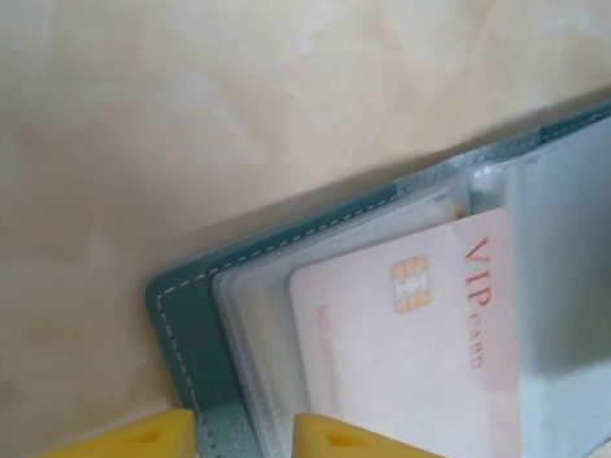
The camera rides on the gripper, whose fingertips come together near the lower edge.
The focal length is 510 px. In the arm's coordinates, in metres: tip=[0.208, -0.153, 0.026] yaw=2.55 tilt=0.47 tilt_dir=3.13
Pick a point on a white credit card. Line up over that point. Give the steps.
White credit card: pixel (407, 336)
Spot straight below the gripper: (221, 406)
Gap right in the image ~ 0.040 m
Gap up in the image ~ 0.012 m
Image right, in the arm's axes = (cos(yaw), sin(yaw)) = (cos(2.55), sin(2.55)) = (-0.830, 0.558)
Image up, in the arm's axes = (-sin(yaw), cos(yaw)) = (-0.558, -0.830)
Move = gap right * image right + gap up * image up = 0.040 * (-0.830, 0.558) + 0.012 * (-0.558, -0.830) = (-0.040, 0.012) m
Goal = tip + move = (0.208, -0.153) + (-0.040, 0.012) = (0.168, -0.141) m
Length of the move = sqrt((-0.040)**2 + 0.012**2) = 0.042 m
Already lined up (within 0.02 m)? 0.042 >= 0.02, so no
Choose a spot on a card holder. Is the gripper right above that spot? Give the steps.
Card holder: pixel (581, 195)
Spot straight below the gripper: (221, 406)
Gap right in the image ~ 0.093 m
Gap up in the image ~ 0.041 m
Image right, in the arm's axes = (cos(yaw), sin(yaw)) = (cos(2.55), sin(2.55)) = (-0.830, 0.558)
Image up, in the arm's axes = (-sin(yaw), cos(yaw)) = (-0.558, -0.830)
Move = gap right * image right + gap up * image up = 0.093 * (-0.830, 0.558) + 0.041 * (-0.558, -0.830) = (-0.100, 0.018) m
Goal = tip + move = (0.208, -0.153) + (-0.100, 0.018) = (0.108, -0.135) m
Length of the move = sqrt((-0.100)**2 + 0.018**2) = 0.102 m
Lined up (within 0.02 m)? 0.102 >= 0.02, so no
